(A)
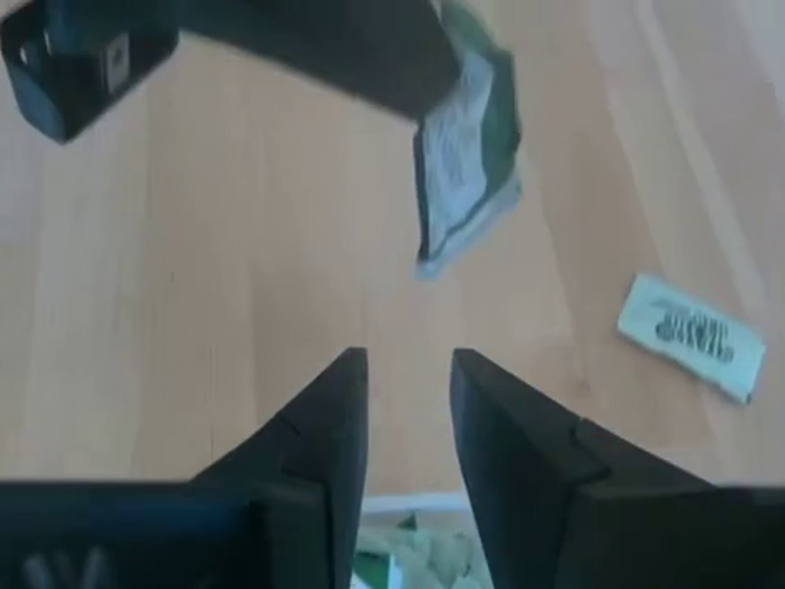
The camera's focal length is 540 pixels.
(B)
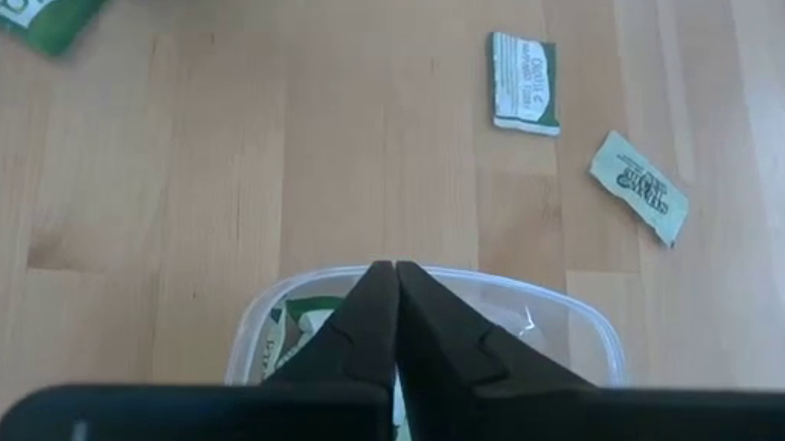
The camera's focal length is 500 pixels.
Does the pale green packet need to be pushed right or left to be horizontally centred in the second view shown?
Left
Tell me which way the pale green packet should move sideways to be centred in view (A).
Left
